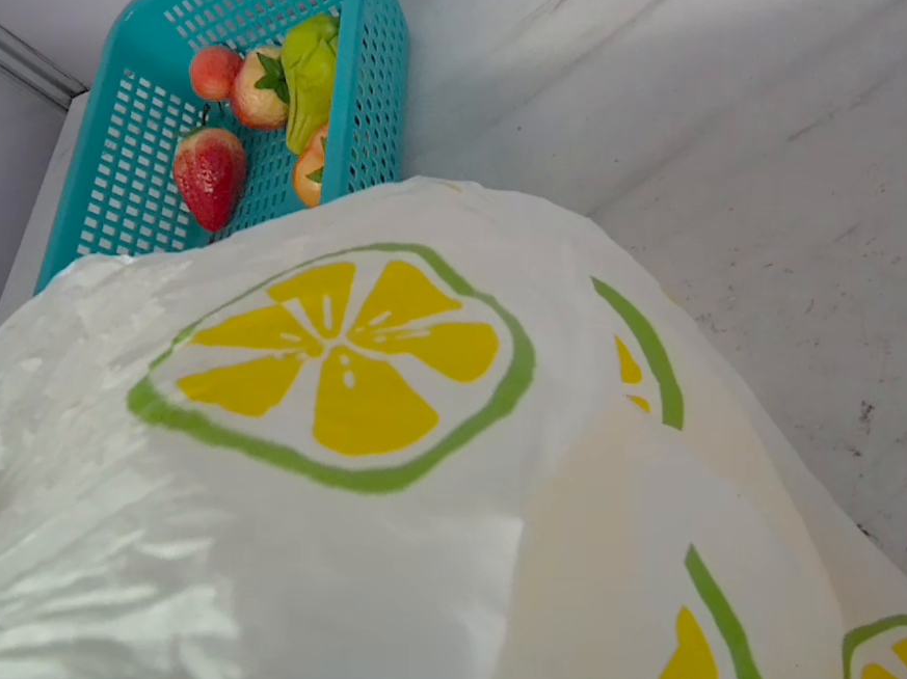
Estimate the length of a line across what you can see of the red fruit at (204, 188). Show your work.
Actual span ≈ 6.9 cm
Opposite edges: (197, 222), (219, 129)
Span in the image = √((219 - 197)² + (222 - 129)²) = 96 px
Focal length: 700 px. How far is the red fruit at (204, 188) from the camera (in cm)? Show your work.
Depth = focal length · actual span / span in the image = 700 · 6.9 / 96 = 50.3 cm
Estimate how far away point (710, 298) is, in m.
0.325
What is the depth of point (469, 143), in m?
0.442
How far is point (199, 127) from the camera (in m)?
0.546
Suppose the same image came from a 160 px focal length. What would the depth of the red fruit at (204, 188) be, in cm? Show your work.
Depth = focal length · actual span / span in the image = 160 · 6.9 / 96 = 11.5 cm
